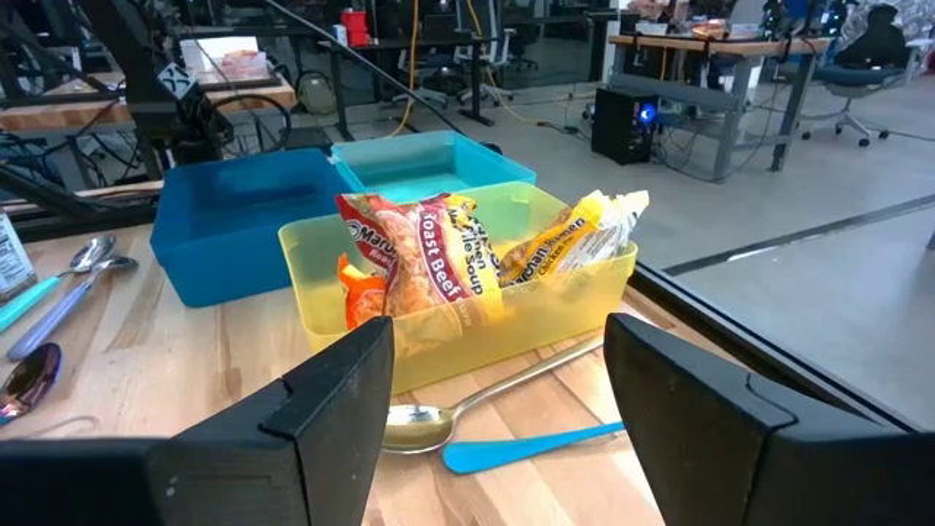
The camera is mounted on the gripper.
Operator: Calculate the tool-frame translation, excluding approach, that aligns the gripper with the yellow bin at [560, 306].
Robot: Right: 5.8cm, down: 9.7cm
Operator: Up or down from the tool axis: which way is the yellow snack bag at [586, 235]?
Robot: Down
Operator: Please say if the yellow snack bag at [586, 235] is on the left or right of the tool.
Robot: Right
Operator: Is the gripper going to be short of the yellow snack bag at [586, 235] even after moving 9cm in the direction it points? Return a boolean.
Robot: True
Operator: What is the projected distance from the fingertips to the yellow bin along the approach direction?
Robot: 21.6cm
